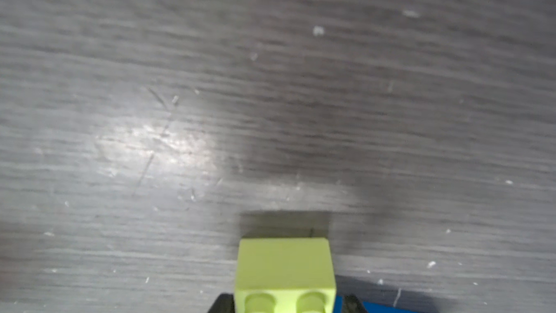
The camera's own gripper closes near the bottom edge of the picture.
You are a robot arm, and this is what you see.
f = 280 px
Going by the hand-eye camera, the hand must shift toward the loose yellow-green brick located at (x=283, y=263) up.
